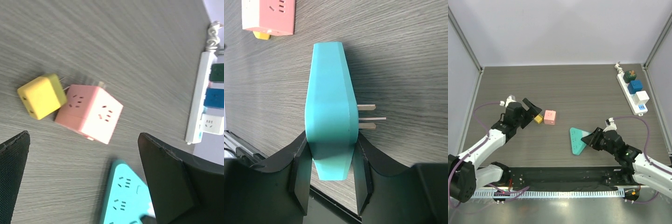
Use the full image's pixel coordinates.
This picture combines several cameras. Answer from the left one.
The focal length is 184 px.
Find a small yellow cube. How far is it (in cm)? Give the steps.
Location: (41, 95)
Endpoints: (24, 106), (60, 85)
Size in pixels = sqrt((60 - 24)^2 + (106 - 85)^2) = 42 px
Physical size ≈ 4.8 cm
Distance from the camera = focal length * physical size / size in pixels = 184 * 4.8 / 42 = 21.0 cm
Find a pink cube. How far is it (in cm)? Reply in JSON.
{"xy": [91, 113], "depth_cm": 21.7}
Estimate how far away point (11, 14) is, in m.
0.20
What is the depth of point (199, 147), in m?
0.73
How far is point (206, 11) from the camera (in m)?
0.57
